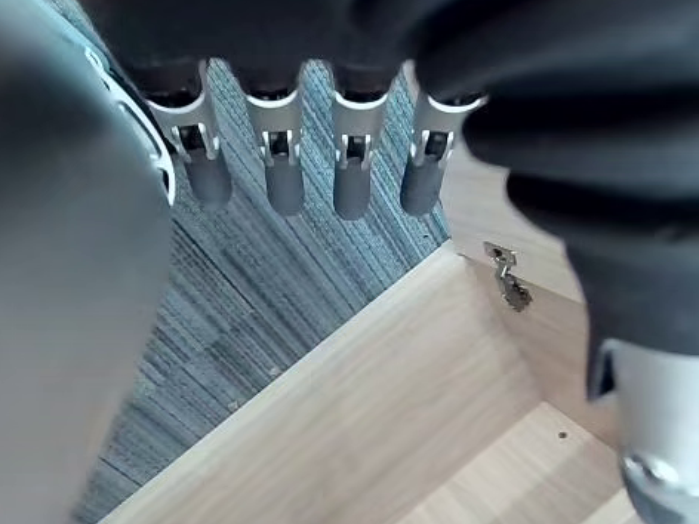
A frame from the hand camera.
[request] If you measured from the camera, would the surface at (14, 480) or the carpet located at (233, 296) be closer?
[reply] surface at (14, 480)
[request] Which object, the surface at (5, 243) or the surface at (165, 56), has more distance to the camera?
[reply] surface at (5, 243)
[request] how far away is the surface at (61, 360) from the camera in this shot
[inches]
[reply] 5.0
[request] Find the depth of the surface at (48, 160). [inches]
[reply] 5.2
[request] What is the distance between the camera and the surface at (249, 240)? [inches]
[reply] 25.0
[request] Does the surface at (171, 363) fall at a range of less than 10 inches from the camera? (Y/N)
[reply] N
